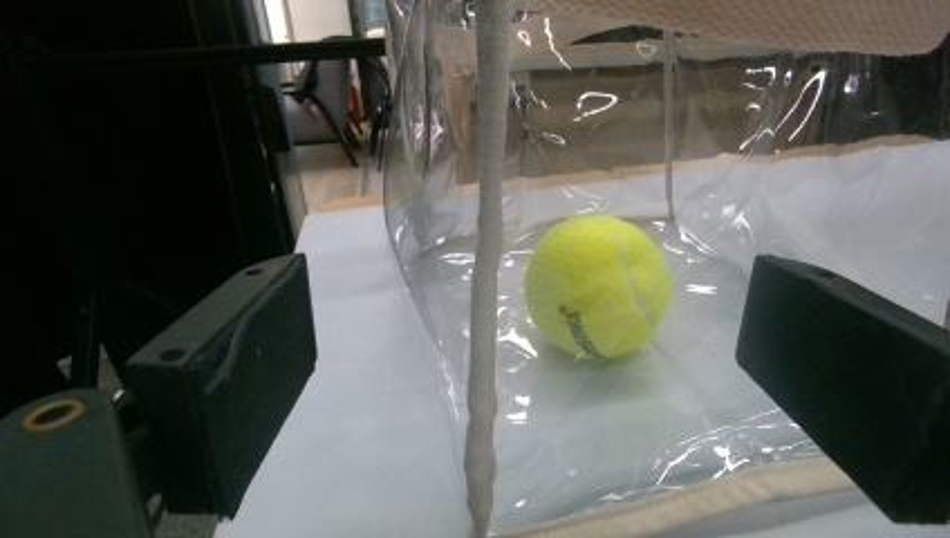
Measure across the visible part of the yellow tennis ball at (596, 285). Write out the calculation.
True size ≈ 7.1 cm
Edge pixels: (525, 285), (671, 285)
Apparent size = 671 - 525 = 146 px
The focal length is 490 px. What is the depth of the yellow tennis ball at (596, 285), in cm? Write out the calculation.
Depth = focal length * true size / apparent size = 490 * 7.1 / 146 = 23.8 cm
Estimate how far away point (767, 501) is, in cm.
16.0
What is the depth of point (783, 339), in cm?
8.8
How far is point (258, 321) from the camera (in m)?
0.076
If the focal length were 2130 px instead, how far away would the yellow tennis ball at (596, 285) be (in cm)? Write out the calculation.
Depth = focal length * true size / apparent size = 2130 * 7.1 / 146 = 103.6 cm
